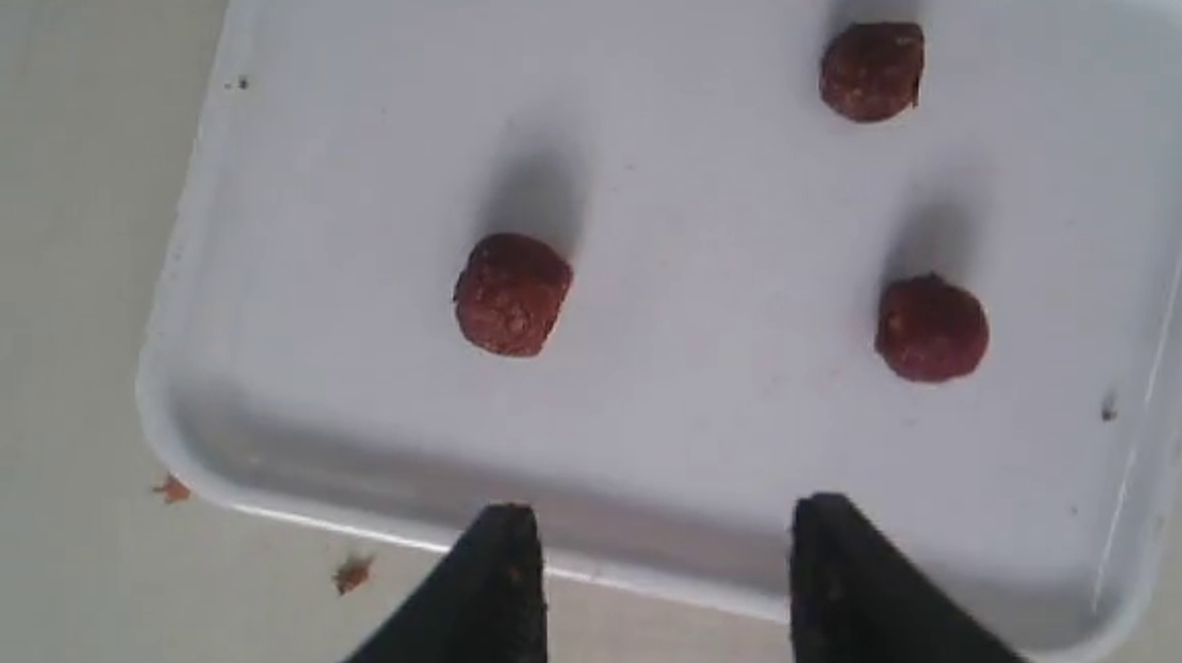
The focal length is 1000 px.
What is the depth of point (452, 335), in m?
0.249
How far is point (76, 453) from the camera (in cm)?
23.8
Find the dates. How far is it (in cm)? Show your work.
Pixel: (513, 296)
Edges: (482, 349), (537, 240)
Span in the image = √((537 − 482)² + (349 − 240)²) = 122 px
Actual span ≈ 2.9 cm
Depth = focal length × actual span / span in the image = 1000 × 2.9 / 122 = 23.8 cm
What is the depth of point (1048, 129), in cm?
27.0
